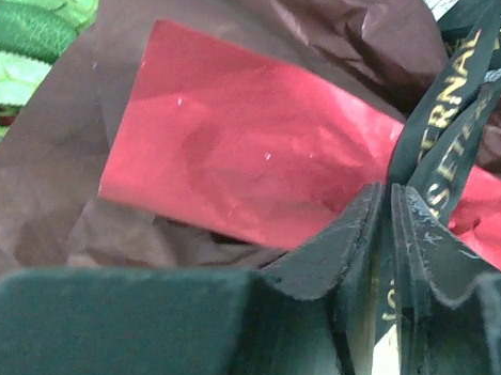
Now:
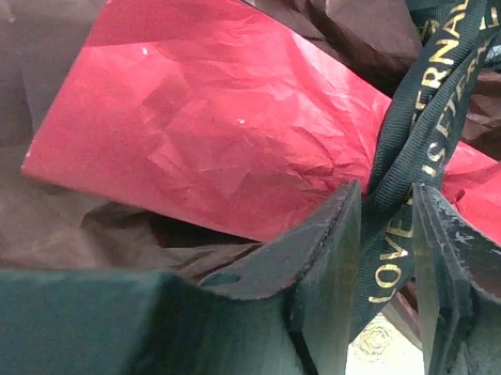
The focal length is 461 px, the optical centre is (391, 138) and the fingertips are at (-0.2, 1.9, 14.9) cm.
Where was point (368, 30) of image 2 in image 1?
[399, 52]
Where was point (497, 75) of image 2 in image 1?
out of view
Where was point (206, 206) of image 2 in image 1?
[246, 223]
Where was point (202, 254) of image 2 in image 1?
[249, 253]
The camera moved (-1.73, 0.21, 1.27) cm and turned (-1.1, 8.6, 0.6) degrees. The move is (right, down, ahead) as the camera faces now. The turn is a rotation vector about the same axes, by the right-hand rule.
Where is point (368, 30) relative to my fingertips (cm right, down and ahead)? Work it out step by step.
Same point in image 1: (399, 52)
Lens distortion: small
Corrected for the turn = (399, 52) rotated by (1.1, -8.6, -0.6) degrees = (328, 42)
Shift in x = 328 - 368 = -40 px
Pixels from centre = 328 - 391 = -63 px
Depth = (focal length × move right - pixels from centre × move ahead) / shift = (461 × (-1.73) - (-63) × 1.27) / (-40) = (-797.53 - (-80.01)) / (-40) = -717.52 / (-40) = 17.9 cm
Right of the camera = (x - centre x) × depth / focal length = (368 - 391) × 17.9 / 461 = -0.9 cm
Down from the camera = (y - centre y) × depth / focal length = (30 - 138) × 17.9 / 461 = -4.2 cm
From the fingertips = (right, down, depth) - fingertips = (-0.9, -4.2, 17.9) - (-0.2, 1.9, 14.9) = (-0.7, -6.1, 3.0) cm
Is that point where the fingertips would close? no
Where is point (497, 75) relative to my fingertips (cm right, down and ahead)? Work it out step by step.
Same point in image 1: out of view, so can't triangulate
Estimated depth ≈ 21.7 cm
Right of the camera = (x - centre x) × depth / focal length = (497 - 391) × 21.7 / 461 = 5.0 cm
Down from the camera = (y - centre y) × depth / focal length = (75 - 138) × 21.7 / 461 = -3.0 cm
From the fingertips = (right, down, depth) - fingertips = (5.0, -3.0, 21.7) - (-0.2, 1.9, 14.9) = (5.2, -4.9, 6.8) cm
Is that point where the fingertips would close? no
